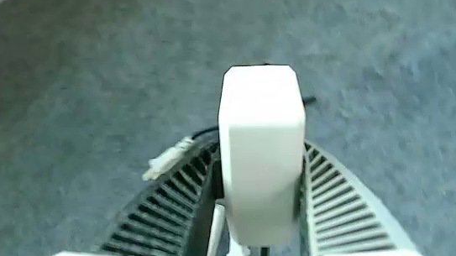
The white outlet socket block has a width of 2.4 centimeters.
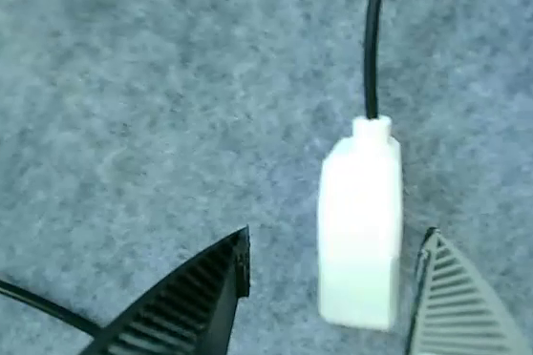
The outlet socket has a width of 2.3 centimeters.
